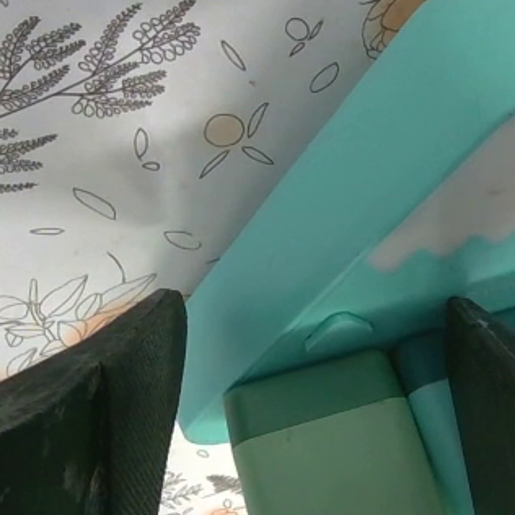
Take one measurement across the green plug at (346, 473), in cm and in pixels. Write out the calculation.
True size ≈ 3.9 cm
Opposite edges: (246, 504), (426, 450)
Apparent size = √((426 - 246)² + (504 - 450)²) = 188 px
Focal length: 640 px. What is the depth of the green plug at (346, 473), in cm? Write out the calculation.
Depth = focal length · true size / apparent size = 640 · 3.9 / 188 = 13.3 cm
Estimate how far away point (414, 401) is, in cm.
14.1
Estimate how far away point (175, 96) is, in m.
0.14
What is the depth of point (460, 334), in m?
0.12
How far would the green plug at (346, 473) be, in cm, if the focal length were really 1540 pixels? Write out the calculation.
Depth = focal length · true size / apparent size = 1540 · 3.9 / 188 = 31.9 cm
